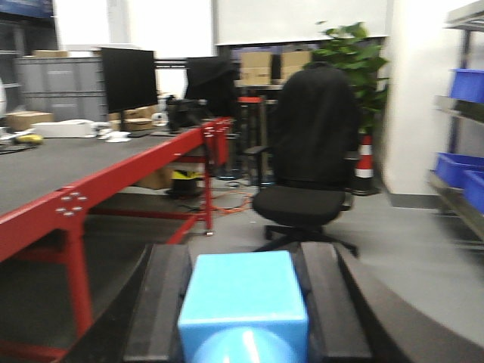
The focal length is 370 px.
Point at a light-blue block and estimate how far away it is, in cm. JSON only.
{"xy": [244, 314], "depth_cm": 8.2}
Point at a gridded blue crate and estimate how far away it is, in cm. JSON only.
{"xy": [451, 168], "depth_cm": 223.9}
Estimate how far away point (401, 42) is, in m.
2.67
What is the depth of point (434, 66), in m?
2.51
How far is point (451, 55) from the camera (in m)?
2.46
